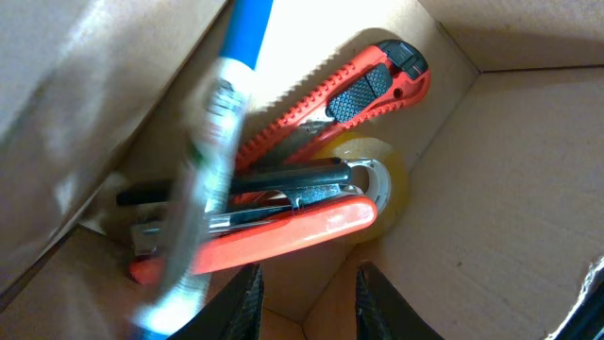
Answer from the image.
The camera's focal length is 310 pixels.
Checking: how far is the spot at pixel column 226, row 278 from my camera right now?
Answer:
roughly 16.1 cm
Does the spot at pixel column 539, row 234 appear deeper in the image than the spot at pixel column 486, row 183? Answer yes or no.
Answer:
no
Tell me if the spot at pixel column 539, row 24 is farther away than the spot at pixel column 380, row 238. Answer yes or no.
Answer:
no
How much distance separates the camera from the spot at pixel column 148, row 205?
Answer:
roughly 14.0 cm
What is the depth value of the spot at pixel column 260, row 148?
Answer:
roughly 14.4 cm
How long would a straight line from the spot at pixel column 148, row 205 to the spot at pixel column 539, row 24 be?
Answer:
roughly 18.2 cm
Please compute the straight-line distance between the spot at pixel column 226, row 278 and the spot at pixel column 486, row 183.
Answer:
roughly 13.4 cm
